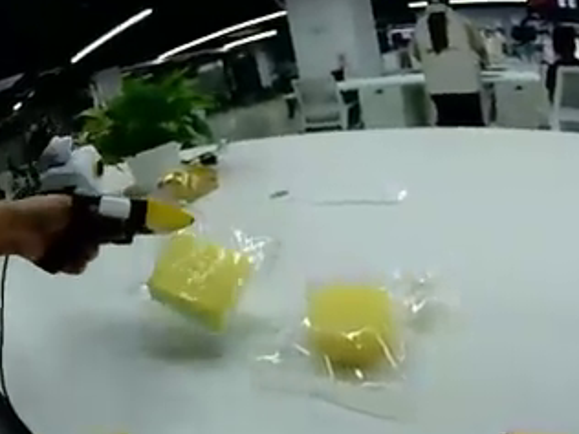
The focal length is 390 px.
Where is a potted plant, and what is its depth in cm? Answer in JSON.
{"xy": [154, 118], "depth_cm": 87.4}
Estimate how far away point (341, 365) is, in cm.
32.7
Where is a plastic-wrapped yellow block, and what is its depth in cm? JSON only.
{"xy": [198, 277], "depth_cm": 37.8}
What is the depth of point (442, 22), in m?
2.148
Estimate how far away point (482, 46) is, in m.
2.263
